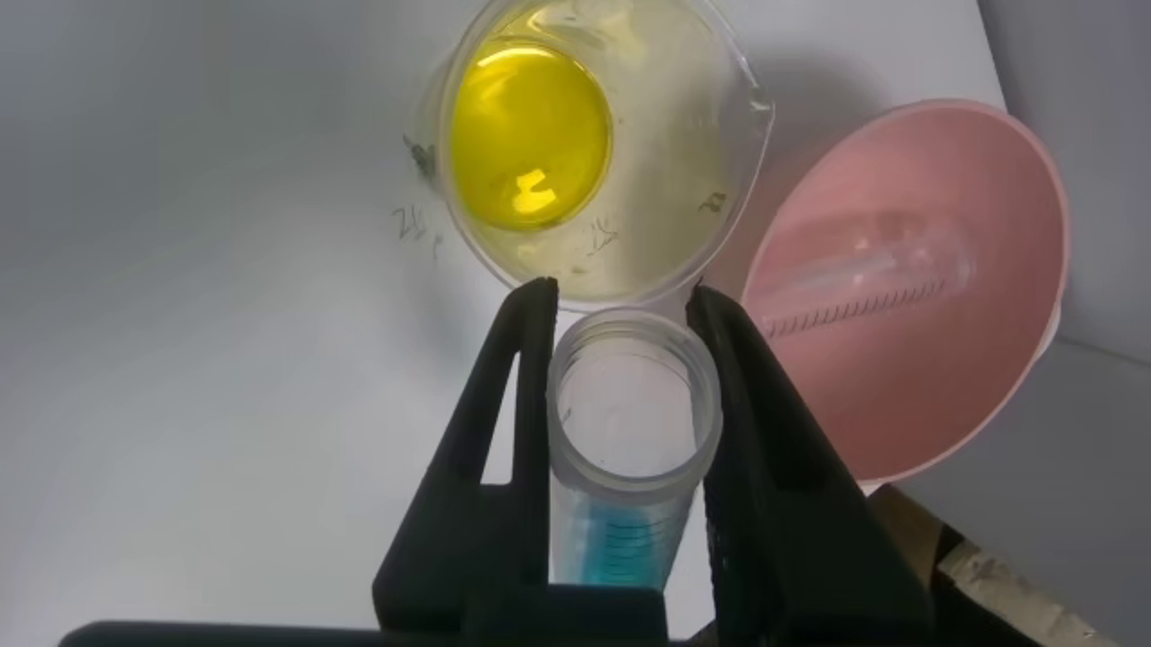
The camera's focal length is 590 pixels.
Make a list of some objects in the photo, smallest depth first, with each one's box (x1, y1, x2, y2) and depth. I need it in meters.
1. clear glass beaker: [435, 0, 773, 311]; 0.248 m
2. clear graduated tube: [745, 212, 975, 340]; 0.263 m
3. pink plastic cup: [705, 101, 1068, 483]; 0.268 m

